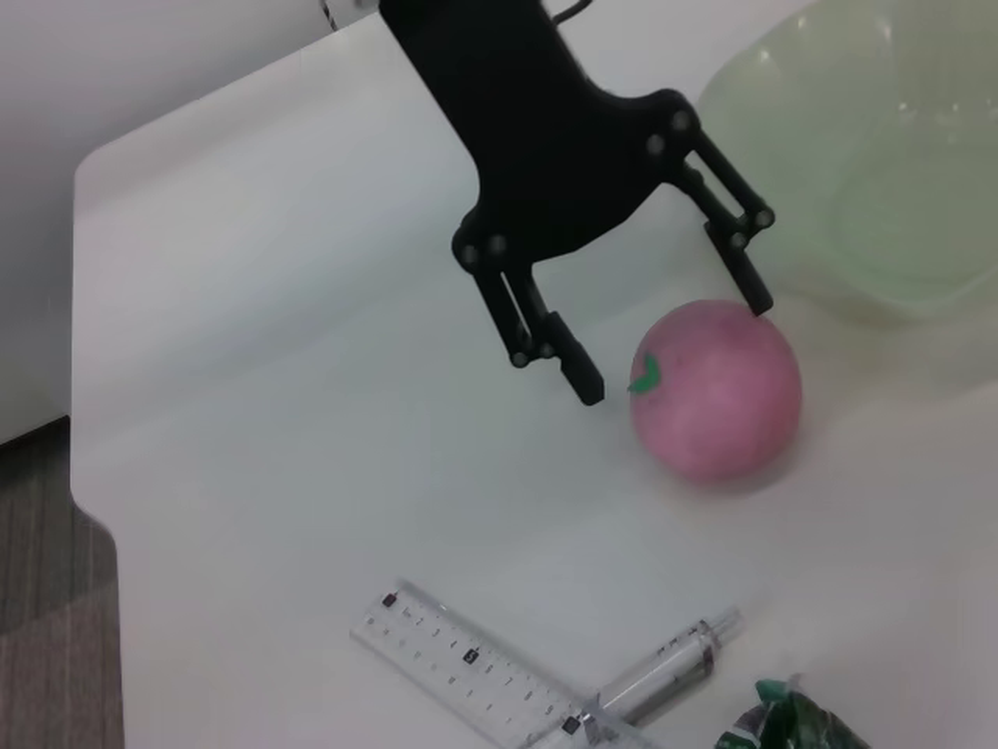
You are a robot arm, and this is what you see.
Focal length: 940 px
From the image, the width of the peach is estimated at six centimetres.
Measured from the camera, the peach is thirty-three centimetres away.
